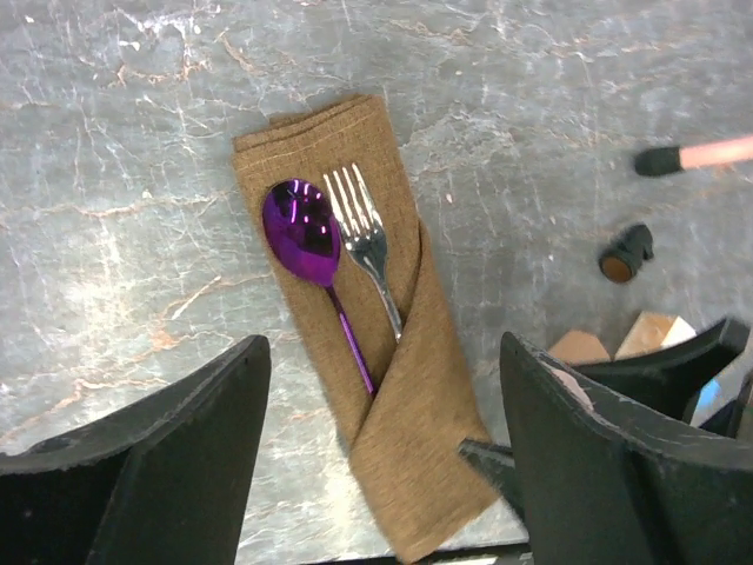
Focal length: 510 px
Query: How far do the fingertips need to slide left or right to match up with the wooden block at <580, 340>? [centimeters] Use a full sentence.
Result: The off-center distance of the wooden block at <580, 340> from the gripper centerline is 12.4 centimetres to the right.
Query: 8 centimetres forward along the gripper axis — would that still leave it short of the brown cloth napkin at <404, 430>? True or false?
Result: False.
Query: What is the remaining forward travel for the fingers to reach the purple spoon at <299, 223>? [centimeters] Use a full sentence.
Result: The fingertips would come level with the purple spoon at <299, 223> after a forward move of 10.2 centimetres.
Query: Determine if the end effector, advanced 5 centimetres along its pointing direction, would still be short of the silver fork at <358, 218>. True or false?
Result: True.
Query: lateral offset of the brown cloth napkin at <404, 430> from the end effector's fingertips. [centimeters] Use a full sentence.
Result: Measured left/right from the fingertips, the brown cloth napkin at <404, 430> sits 1.1 centimetres to the right.
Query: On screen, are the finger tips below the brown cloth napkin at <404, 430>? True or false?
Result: False.
